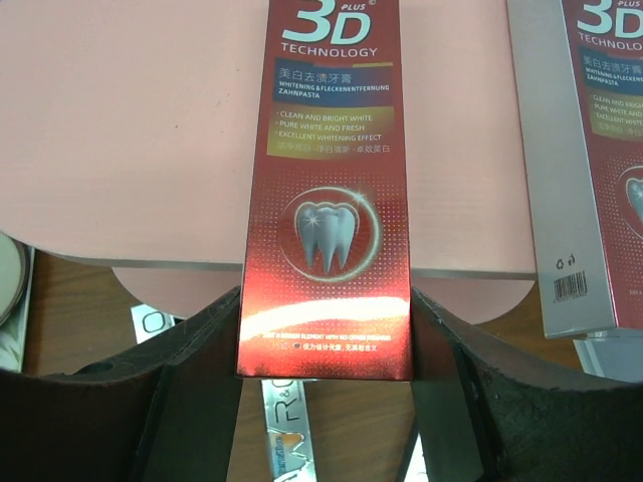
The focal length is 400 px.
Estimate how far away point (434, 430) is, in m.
0.11
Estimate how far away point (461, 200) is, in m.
0.19
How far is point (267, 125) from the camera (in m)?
0.15
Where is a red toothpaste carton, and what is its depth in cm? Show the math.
Position in the image: (327, 295)
Edge pixels: (252, 190), (405, 190)
Apparent span = 405 - 252 = 153 px
Actual span ~ 5.5 cm
Distance from the camera = focal length * actual span / apparent span = 400 * 5.5 / 153 = 14.4 cm
